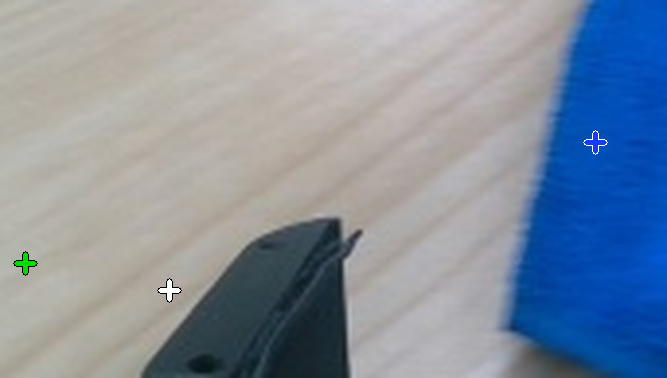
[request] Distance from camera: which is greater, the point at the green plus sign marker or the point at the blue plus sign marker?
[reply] point at the green plus sign marker
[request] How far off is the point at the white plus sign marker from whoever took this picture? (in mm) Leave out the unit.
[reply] 160
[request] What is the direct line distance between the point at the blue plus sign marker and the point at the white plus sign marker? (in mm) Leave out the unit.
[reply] 80
